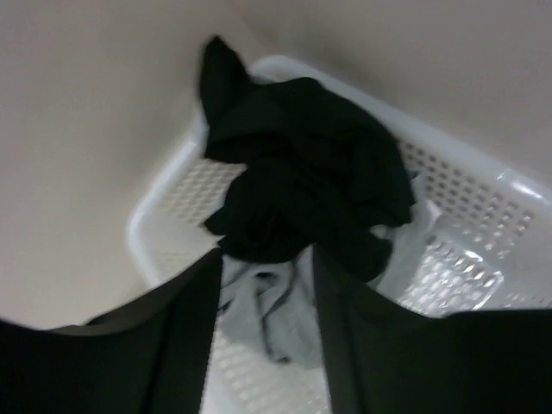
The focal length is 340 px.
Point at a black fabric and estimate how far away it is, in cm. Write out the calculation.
Location: (324, 178)
Endpoints: (208, 139), (402, 224)
Span in pixels = sqrt((402 - 208)**2 + (224 - 139)**2) = 212 px
True span ~ 17.5 cm
Depth = focal length * true span / span in pixels = 340 * 17.5 / 212 = 28.1 cm
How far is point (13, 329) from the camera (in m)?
0.039
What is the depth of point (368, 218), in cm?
29.7
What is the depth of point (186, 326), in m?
0.093
